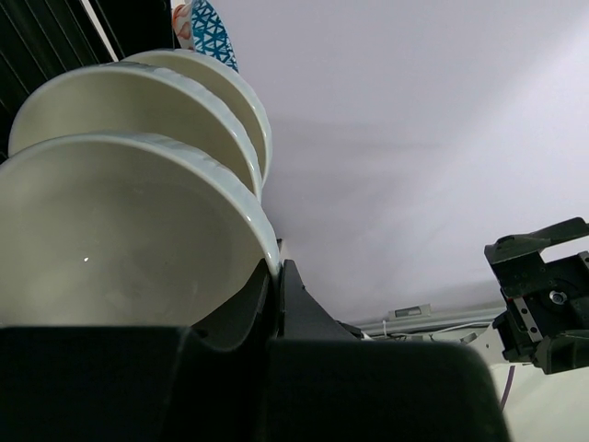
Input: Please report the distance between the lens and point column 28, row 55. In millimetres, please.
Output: Roughly 215 mm
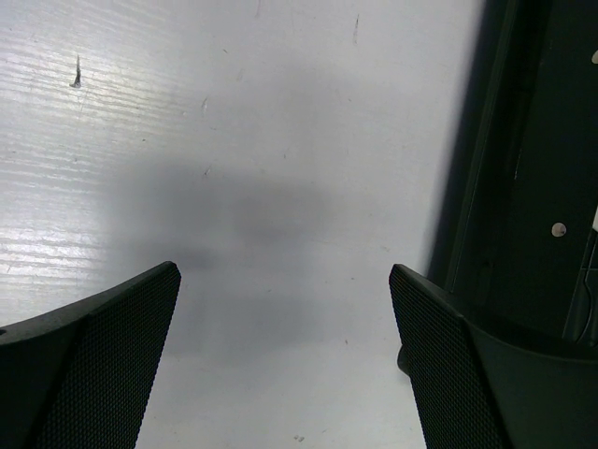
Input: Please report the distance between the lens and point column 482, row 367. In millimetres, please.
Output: Roughly 74 mm
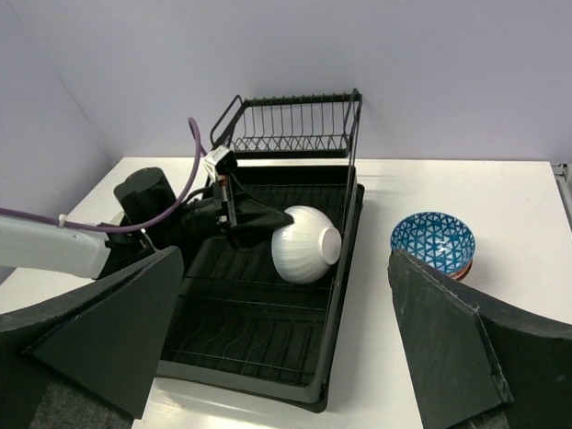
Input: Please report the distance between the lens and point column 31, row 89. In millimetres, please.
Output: Roughly 893 mm
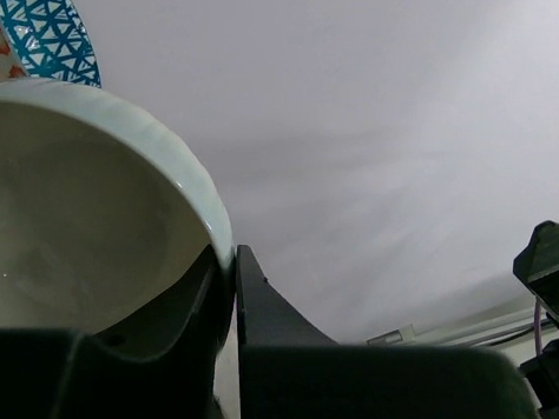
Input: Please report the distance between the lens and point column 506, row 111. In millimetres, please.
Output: Roughly 647 mm
